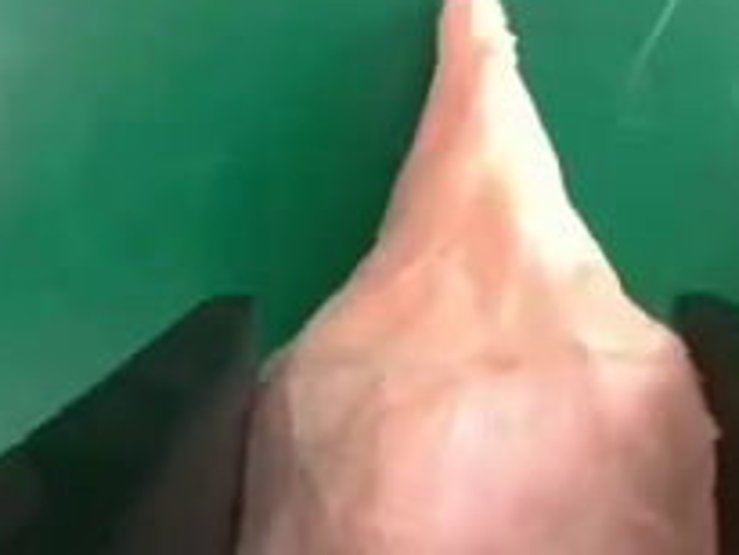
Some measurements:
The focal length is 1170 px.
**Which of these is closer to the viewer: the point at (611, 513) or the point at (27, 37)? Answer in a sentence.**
The point at (611, 513) is closer.

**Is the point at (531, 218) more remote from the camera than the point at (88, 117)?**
no

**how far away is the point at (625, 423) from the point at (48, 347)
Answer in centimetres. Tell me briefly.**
About 6.4 centimeters.

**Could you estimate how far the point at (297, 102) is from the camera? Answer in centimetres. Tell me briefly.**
About 12.6 centimeters.

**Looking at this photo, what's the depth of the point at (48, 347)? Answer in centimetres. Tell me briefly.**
Looks like 12.8 centimeters.

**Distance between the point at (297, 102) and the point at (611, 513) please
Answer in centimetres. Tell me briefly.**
5.6 centimeters

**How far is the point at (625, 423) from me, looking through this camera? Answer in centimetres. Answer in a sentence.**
It's roughly 9.5 centimeters from the lens.

